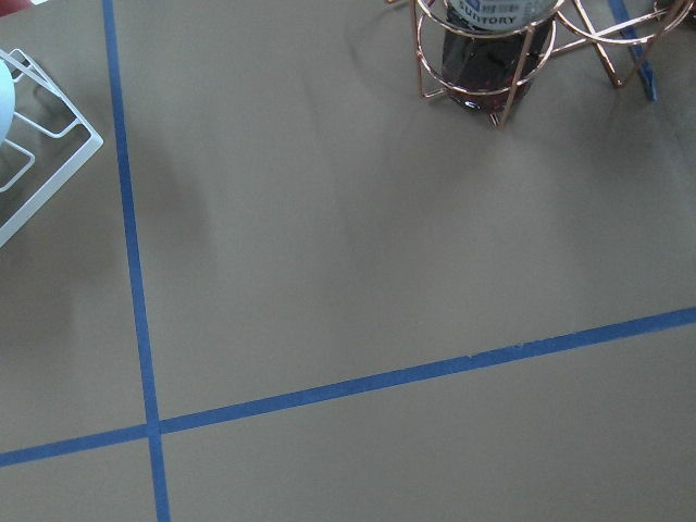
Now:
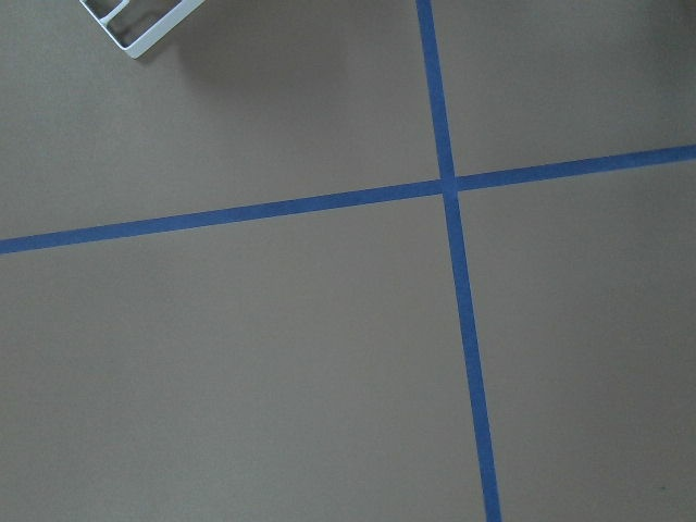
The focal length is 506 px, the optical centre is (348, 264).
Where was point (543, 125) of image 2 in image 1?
[232, 367]
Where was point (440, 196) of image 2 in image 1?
[146, 440]
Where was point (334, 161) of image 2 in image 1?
[60, 411]
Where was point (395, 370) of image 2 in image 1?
out of view
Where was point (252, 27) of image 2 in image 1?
[4, 297]
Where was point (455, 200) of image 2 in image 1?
[158, 443]
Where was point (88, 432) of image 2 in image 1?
out of view
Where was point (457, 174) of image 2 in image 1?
[160, 418]
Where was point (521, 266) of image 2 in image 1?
[216, 507]
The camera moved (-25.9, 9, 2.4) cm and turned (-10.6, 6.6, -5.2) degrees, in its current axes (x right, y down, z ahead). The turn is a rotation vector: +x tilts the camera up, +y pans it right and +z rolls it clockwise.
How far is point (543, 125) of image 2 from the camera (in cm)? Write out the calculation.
In image 1: (232, 367)
Lens distortion: small
Without the rotation = (232, 367) rotated by (10.6, -6.6, 5.2) degrees = (167, 260)
Parallax in x = 167 − 543 = -376 px
Pixels from centre = 167 − 348 = -181 px
Depth = (focal length × move right − pixels from centre × move ahead) / parallax = (506 × (-25.9) − (-181) × 2.4) / (-376) = (-13105.4 − (-434.4)) / (-376) = -12671 / (-376) = 33.7 cm
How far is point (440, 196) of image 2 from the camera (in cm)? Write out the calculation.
In image 1: (146, 440)
Lens distortion: small
Without the rotation = (146, 440) rotated by (10.6, -6.6, 5.2) degrees = (74, 326)
Parallax in x = 74 − 440 = -366 px
Pixels from centre = 74 − 348 = -274 px
Depth = (focal length × move right − pixels from centre × move ahead) / parallax = (506 × (-25.9) − (-274) × 2.4) / (-366) = (-13105.4 − (-657.6)) / (-366) = -12447.8 / (-366) = 34.0 cm
